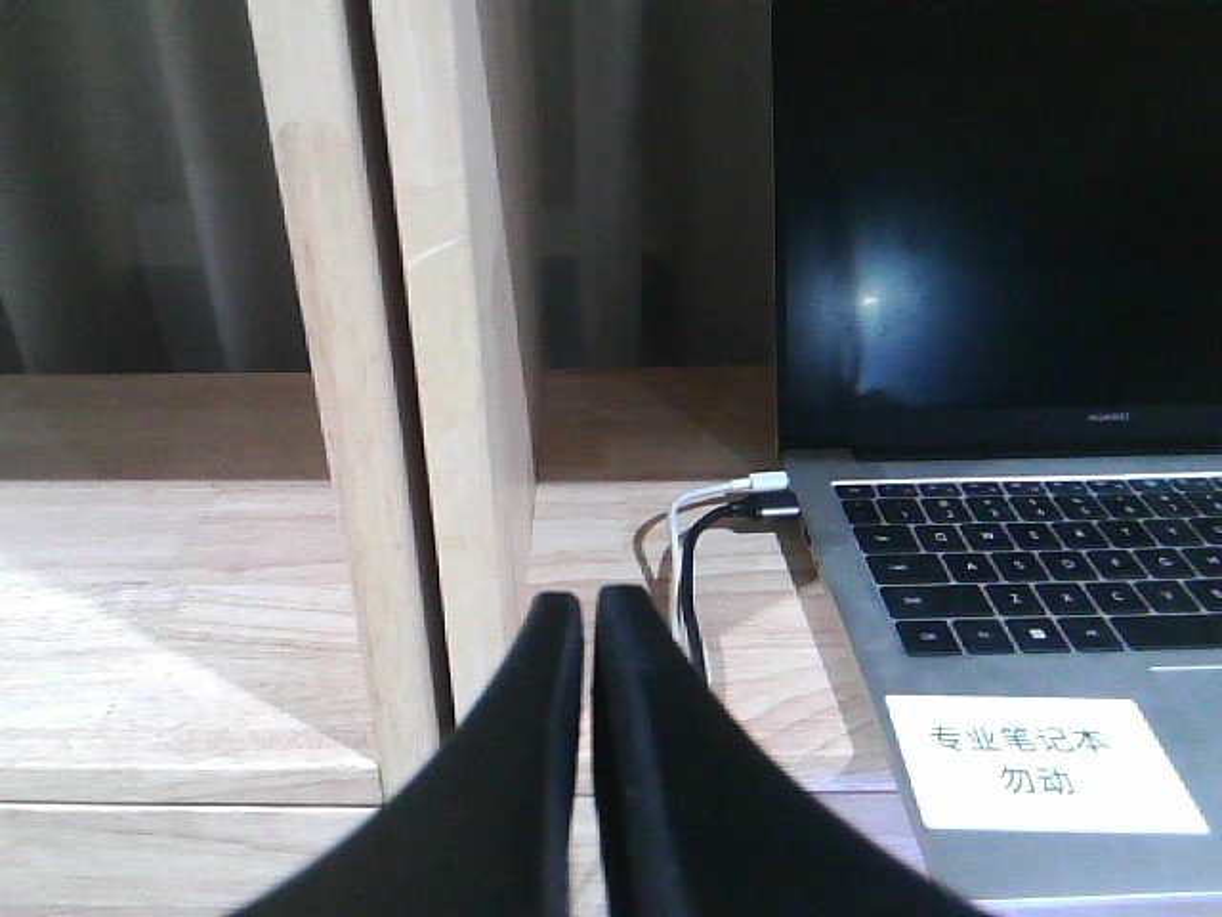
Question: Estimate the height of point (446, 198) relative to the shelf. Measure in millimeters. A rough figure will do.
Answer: 179 mm

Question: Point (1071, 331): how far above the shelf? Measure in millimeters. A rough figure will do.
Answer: 64 mm

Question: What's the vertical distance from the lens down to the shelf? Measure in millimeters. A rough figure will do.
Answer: 234 mm

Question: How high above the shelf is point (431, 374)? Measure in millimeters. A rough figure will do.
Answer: 134 mm

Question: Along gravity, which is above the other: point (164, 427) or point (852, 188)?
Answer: point (852, 188)

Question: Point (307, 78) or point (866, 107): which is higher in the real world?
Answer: point (307, 78)

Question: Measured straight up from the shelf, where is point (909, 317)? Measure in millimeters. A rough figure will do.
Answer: 72 mm

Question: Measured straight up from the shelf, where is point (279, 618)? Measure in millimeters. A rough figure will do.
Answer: 0 mm

